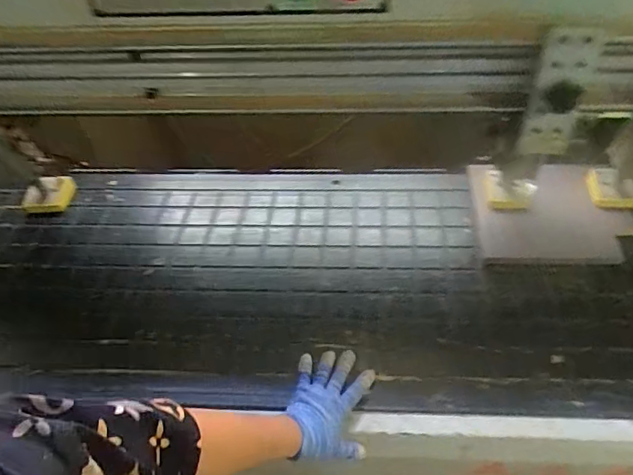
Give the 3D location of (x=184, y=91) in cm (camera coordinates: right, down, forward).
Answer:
(-23.5, -26.2, 86.5)

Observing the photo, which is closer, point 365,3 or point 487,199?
point 365,3

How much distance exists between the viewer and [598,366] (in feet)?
2.202

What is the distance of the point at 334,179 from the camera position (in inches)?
43.38

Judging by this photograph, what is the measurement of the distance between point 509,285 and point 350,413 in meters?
0.358

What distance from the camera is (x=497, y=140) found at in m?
0.838

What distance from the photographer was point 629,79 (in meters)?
0.672

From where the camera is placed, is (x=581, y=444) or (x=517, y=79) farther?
(x=517, y=79)

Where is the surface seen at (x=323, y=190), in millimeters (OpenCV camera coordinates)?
(17, -107, 1071)

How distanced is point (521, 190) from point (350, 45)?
18.15 inches

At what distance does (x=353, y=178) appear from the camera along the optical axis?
3.593 ft

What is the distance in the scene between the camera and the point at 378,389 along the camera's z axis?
27.34 inches

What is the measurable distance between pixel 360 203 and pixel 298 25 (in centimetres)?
38.1

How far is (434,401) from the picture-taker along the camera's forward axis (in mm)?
671

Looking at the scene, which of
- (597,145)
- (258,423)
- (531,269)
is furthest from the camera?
(597,145)

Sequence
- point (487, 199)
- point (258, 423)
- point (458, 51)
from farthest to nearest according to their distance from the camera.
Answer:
point (487, 199) → point (458, 51) → point (258, 423)

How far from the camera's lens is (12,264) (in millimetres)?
1052

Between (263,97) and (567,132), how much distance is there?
51.0cm

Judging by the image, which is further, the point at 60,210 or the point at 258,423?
the point at 60,210

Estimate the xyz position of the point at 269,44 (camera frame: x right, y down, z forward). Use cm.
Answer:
(-7.4, -30.7, 75.3)

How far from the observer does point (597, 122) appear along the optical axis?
38.33 inches

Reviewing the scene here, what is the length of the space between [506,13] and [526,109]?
0.476ft

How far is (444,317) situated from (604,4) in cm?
51.8
